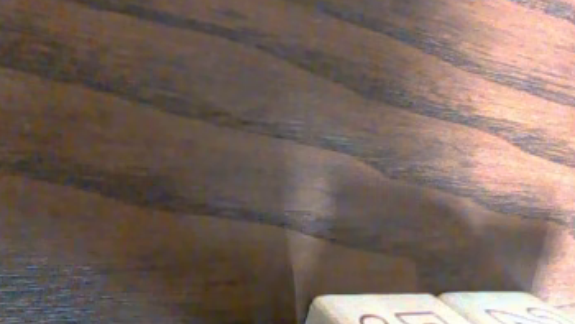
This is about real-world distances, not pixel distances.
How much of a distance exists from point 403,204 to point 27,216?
0.212ft

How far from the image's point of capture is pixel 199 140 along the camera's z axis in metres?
0.080

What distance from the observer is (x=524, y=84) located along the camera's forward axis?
106mm

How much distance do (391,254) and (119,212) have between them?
0.173ft

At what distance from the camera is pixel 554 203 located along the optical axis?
12.0cm

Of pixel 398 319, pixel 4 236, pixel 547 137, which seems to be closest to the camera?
pixel 4 236

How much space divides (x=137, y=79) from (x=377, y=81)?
1.58 inches

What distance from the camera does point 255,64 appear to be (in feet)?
0.264

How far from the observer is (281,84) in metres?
0.083

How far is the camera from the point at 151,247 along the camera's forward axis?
0.082 meters

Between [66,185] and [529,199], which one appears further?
[529,199]

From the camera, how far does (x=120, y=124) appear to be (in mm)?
74

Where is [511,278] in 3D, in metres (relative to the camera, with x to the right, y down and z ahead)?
(0.050, 0.026, 0.121)

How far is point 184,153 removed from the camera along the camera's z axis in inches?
3.13

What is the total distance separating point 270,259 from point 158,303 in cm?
2.0

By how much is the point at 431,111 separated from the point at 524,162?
0.094ft

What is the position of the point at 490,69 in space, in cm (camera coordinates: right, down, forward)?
(3.8, -1.7, 10.1)

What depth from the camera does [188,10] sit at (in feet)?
0.243

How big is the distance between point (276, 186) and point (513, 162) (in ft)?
0.174

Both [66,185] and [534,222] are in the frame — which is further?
[534,222]

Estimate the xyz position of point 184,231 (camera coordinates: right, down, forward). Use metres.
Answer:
(-0.016, 0.011, 0.083)

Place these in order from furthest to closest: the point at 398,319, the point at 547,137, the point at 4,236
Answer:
1. the point at 547,137
2. the point at 398,319
3. the point at 4,236
